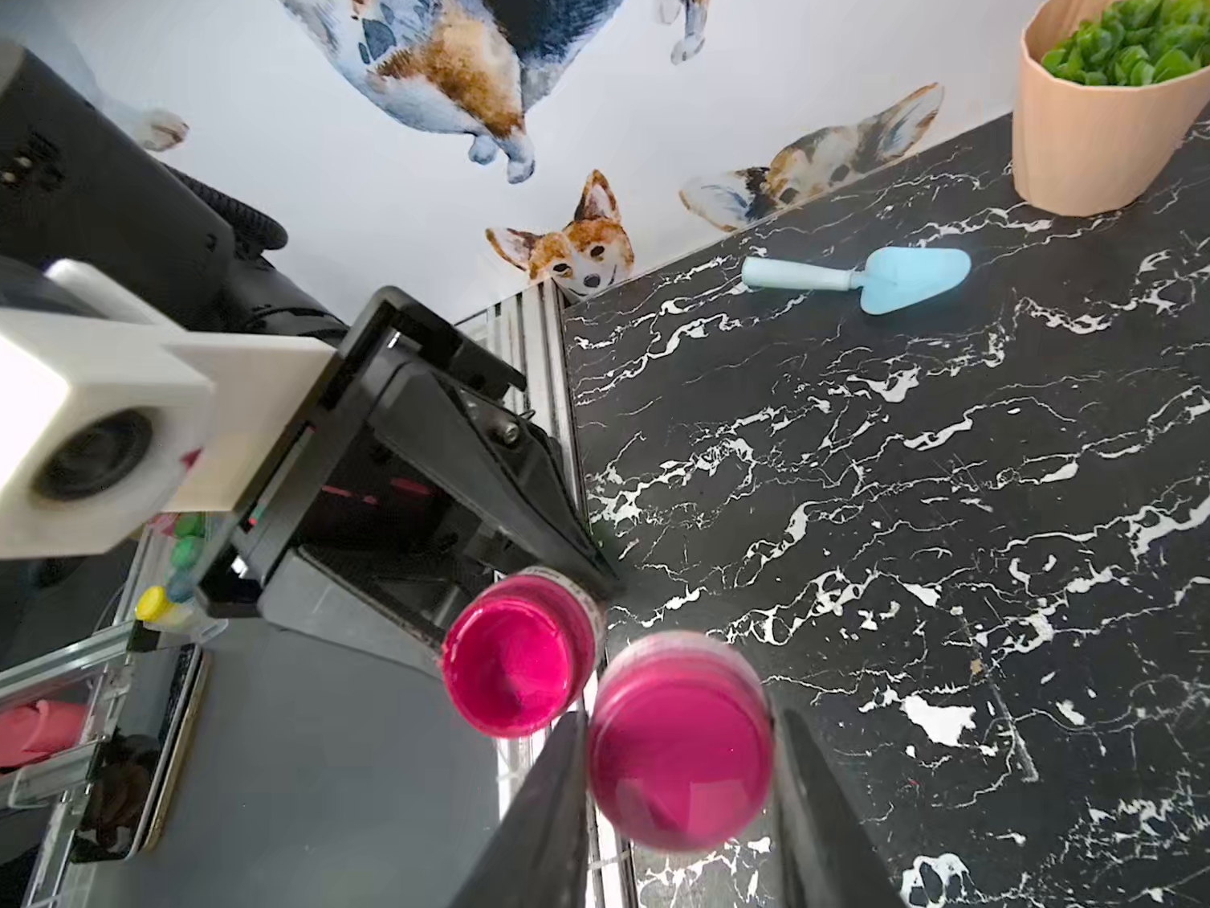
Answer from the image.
**Question:** Scanning the photo from the right edge inward, does the yellow lid at x=153, y=605 show up later than the pink lid at x=683, y=722?
**Answer:** yes

**Question:** Which way would a fan aimed from the pink lid at x=683, y=722 at the yellow lid at x=153, y=605 push the air, right or left as seen by the camera?
**Answer:** left

**Question:** Suppose a person claims the yellow lid at x=153, y=605 is farther from the lens than the pink lid at x=683, y=722. Is that person right or wrong?
**Answer:** right

